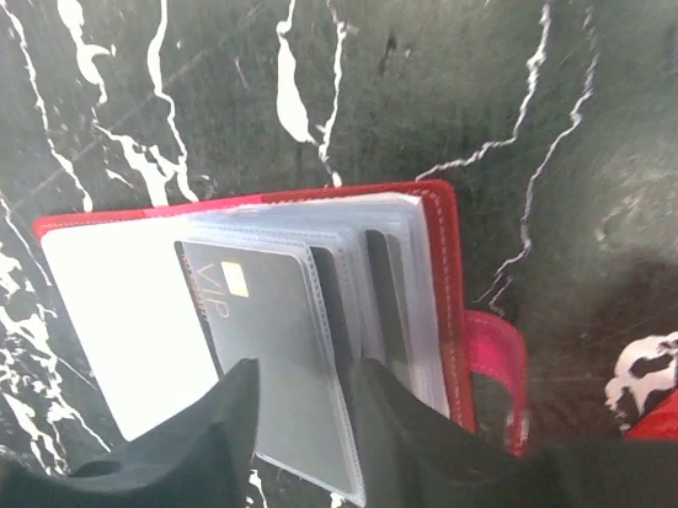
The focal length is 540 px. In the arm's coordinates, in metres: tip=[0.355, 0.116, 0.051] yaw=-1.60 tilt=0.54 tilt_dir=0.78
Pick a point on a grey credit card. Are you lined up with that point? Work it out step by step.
Grey credit card: pixel (260, 319)
Spot straight below the gripper: (303, 340)
Gap right in the image: about -0.016 m
Gap up in the image: about 0.002 m
Image right, in the arm's axes = (cos(yaw), sin(yaw)) = (cos(-1.60), sin(-1.60)) = (-0.029, -1.000)
Image up, in the arm's axes = (-sin(yaw), cos(yaw)) = (1.000, -0.029)
Move = gap right * image right + gap up * image up = -0.016 * (-0.029, -1.000) + 0.002 * (1.000, -0.029) = (0.002, 0.016) m
New position = tip + move = (0.355, 0.116) + (0.002, 0.016) = (0.357, 0.132) m
Length of the move = sqrt(0.002^2 + 0.016^2) = 0.016 m
Lined up (within 0.02 m)? 0.016 < 0.02, so yes
